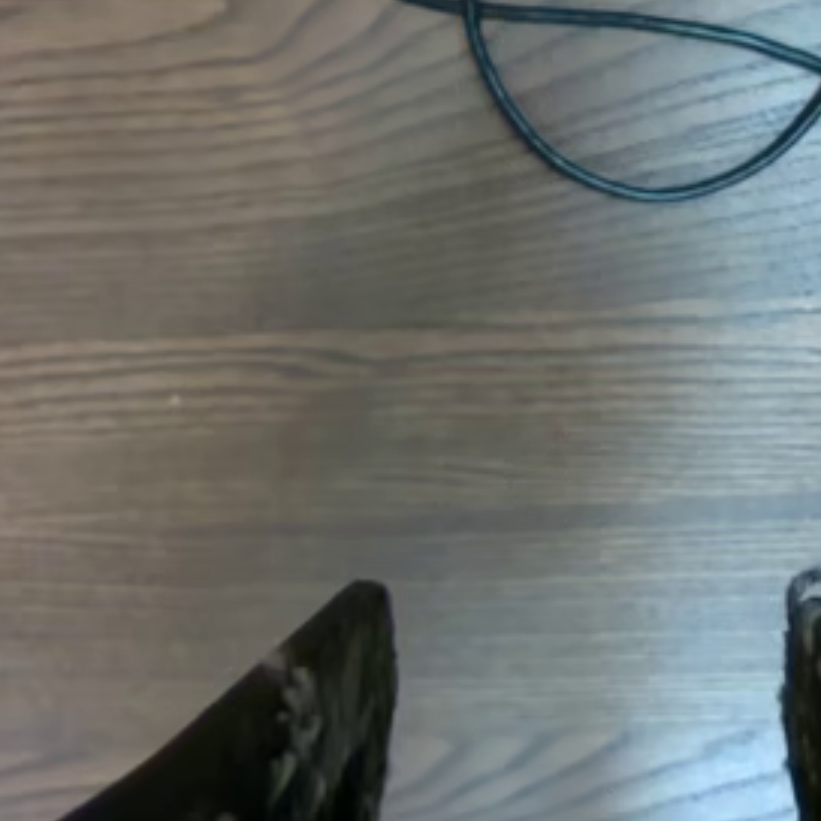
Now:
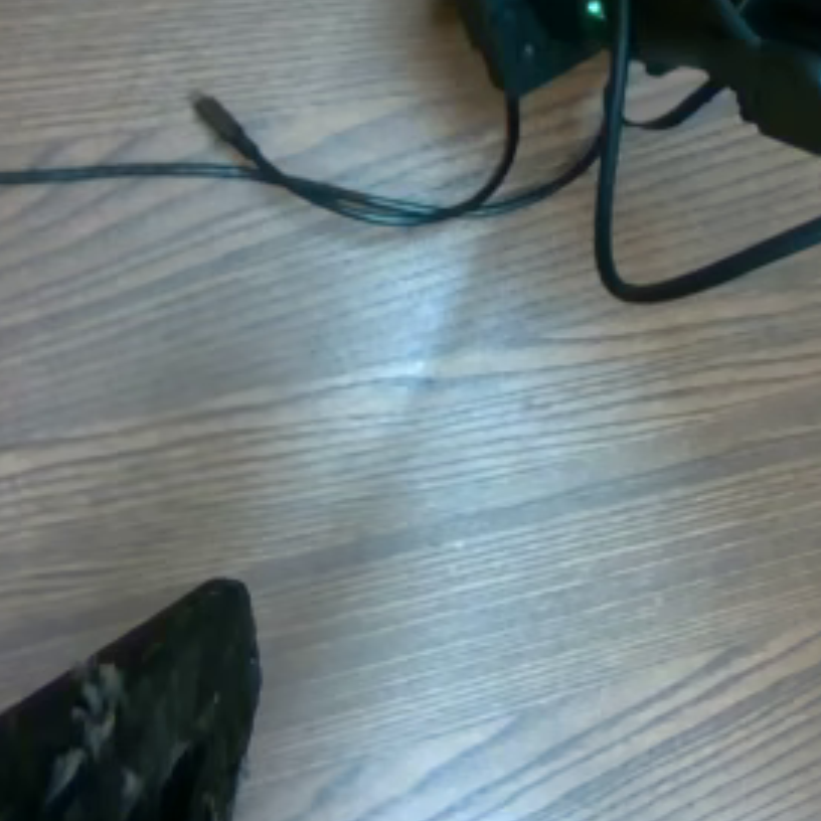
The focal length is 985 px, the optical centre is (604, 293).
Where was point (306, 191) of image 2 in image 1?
[792, 60]
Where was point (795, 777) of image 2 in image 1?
out of view
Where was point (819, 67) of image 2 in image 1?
moved
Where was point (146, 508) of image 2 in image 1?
[567, 415]
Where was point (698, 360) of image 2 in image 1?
out of view
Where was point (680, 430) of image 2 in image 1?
out of view
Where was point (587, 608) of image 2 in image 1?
out of view
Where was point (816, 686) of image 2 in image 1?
out of view
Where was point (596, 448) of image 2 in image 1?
out of view
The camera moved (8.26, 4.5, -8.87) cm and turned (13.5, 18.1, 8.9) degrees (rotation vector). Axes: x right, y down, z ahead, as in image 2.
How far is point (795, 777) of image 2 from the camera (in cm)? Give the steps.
Same point in image 1: out of view, so can't triangulate
Estimated depth ~ 47.0 cm
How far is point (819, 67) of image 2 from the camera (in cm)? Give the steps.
Same point in image 1: it moved, so can't triangulate
Estimated depth ~ 25.1 cm
